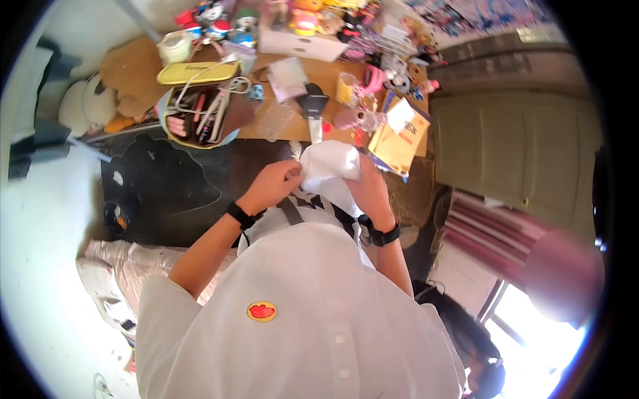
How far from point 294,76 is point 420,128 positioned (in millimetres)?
528

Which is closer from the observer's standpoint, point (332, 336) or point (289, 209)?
point (332, 336)

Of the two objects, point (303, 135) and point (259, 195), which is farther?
point (303, 135)

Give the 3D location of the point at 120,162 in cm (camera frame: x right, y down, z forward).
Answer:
(-130.6, -26.0, 106.6)

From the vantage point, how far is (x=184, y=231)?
1.317 meters

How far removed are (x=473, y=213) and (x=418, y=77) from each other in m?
1.464

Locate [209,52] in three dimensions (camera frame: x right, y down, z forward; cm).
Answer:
(-31.1, -51.0, 53.5)

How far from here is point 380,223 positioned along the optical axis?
0.382m

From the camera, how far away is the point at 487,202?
1100 millimetres

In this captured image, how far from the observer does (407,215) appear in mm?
1695

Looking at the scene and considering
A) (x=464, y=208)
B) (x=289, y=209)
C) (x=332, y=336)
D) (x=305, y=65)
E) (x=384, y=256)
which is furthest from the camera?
(x=464, y=208)

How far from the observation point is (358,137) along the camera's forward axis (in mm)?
674

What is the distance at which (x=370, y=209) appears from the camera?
1.303ft

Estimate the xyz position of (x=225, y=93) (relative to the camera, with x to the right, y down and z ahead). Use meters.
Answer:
(-0.193, -0.278, 0.468)

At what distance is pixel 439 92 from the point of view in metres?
1.270

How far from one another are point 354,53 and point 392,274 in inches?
25.47

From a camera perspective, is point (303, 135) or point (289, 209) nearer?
point (289, 209)

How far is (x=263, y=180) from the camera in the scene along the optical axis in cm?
39.6

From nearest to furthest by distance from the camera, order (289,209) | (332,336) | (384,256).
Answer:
(332,336) → (384,256) → (289,209)

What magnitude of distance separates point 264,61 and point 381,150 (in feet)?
1.642

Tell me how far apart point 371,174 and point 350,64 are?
0.447 m

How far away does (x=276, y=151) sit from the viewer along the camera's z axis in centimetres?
85.4

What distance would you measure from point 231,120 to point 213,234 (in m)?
0.311
